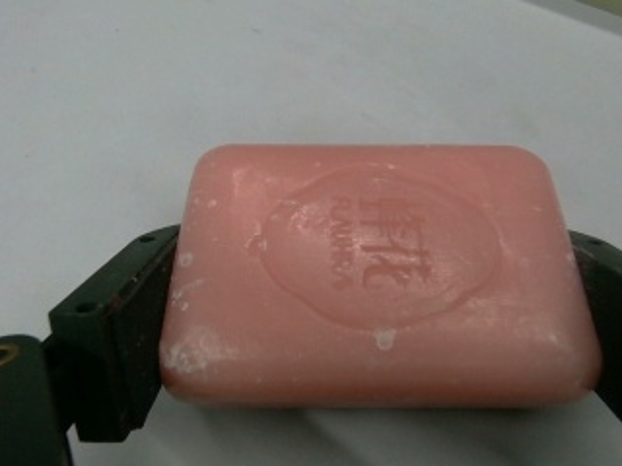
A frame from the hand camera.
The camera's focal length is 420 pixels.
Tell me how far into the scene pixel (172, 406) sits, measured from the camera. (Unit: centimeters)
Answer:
9.5 cm
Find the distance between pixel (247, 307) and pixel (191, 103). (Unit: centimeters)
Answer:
8.9 cm
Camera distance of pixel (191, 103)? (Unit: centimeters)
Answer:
13.6 cm
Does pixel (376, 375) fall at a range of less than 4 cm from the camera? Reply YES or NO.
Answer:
NO
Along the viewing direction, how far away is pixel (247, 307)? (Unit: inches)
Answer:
2.8 in
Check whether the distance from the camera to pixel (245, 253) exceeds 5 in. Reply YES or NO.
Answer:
NO
